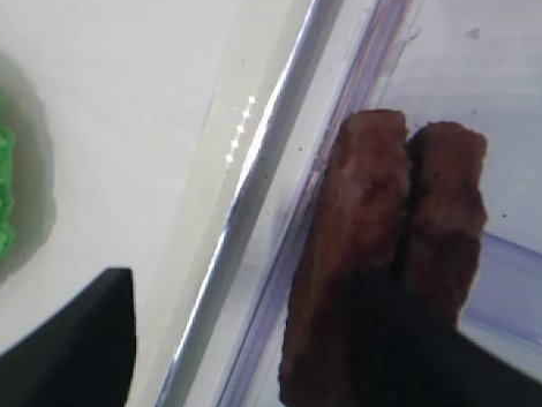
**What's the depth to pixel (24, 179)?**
22.8 cm, roughly.

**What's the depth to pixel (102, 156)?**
22.4 cm, roughly.

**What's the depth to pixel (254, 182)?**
22.1 cm, roughly.

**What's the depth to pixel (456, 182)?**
13.4 cm, roughly.

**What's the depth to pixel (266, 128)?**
21.5 cm, roughly.

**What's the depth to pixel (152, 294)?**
23.1 cm, roughly.

